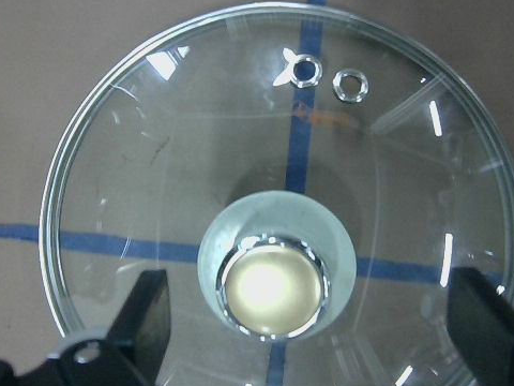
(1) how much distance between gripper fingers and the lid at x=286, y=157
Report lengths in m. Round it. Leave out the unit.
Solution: 0.10
